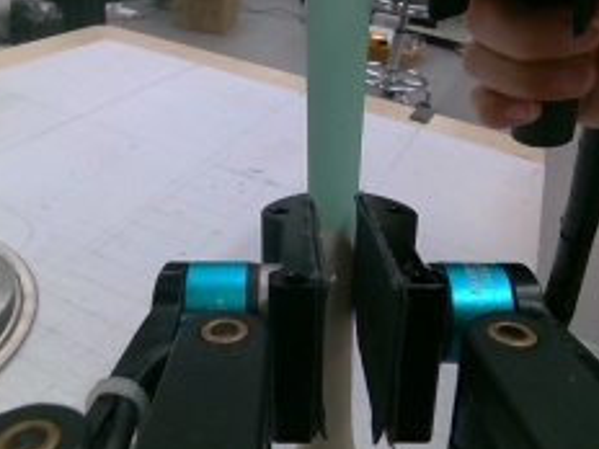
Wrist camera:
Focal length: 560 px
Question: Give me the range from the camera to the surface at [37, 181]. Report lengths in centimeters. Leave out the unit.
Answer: 37.1

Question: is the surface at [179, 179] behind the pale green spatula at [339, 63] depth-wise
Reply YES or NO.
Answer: YES.

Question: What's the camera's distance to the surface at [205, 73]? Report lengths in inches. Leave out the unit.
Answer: 23.2

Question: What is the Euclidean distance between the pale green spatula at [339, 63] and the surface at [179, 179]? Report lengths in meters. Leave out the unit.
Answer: 0.318

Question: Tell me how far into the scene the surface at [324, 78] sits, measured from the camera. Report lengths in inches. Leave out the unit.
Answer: 3.9

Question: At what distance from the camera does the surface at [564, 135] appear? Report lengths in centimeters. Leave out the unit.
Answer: 22.0

